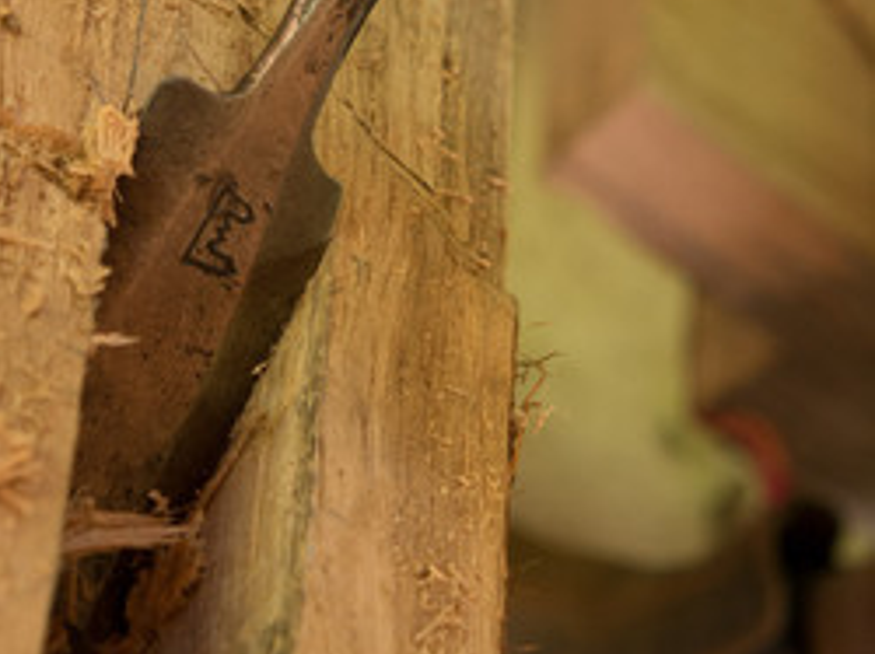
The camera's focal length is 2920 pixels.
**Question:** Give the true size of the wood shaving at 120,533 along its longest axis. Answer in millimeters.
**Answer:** 30

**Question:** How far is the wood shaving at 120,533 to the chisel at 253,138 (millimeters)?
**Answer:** 99

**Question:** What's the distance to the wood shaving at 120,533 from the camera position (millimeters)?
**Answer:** 683

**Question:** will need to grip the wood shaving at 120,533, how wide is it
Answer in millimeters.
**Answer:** 9

